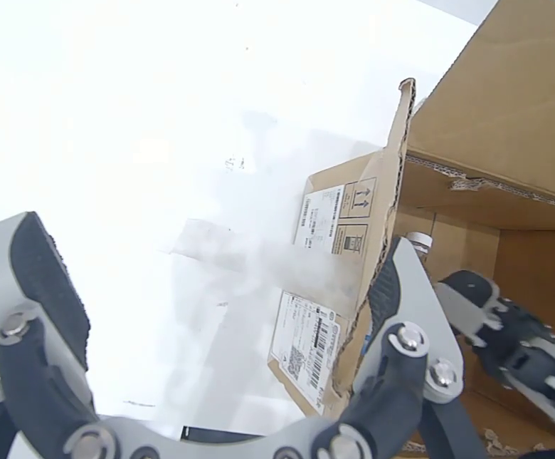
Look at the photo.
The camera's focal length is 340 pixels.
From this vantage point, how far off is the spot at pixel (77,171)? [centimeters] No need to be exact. Somewhere near 34 cm.
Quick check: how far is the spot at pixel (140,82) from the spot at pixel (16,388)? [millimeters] Approximately 375 mm.
